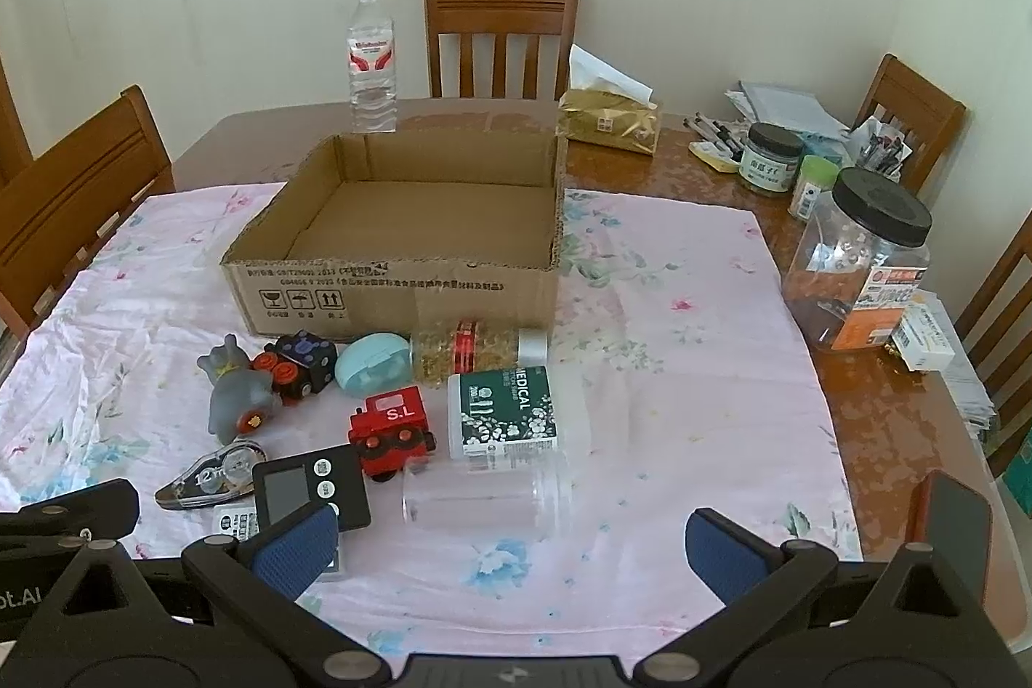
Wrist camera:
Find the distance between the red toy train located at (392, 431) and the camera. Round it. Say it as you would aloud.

Thirty-three centimetres

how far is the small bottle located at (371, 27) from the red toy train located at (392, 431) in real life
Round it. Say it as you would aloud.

Fifty-two centimetres

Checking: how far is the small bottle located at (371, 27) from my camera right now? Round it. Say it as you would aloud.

Fifty-four centimetres

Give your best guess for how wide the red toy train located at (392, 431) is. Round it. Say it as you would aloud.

Five centimetres

